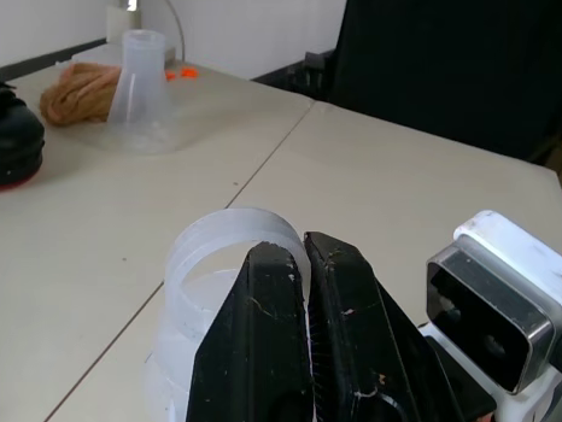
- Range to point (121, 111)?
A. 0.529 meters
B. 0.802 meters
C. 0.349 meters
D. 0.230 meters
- A
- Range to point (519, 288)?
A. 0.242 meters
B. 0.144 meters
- B
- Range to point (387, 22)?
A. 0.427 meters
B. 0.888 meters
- B
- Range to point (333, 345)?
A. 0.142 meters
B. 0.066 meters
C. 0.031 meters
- B
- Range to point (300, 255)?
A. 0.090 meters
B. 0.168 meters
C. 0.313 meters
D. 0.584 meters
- A
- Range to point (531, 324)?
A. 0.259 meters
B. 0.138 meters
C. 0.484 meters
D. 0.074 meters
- B
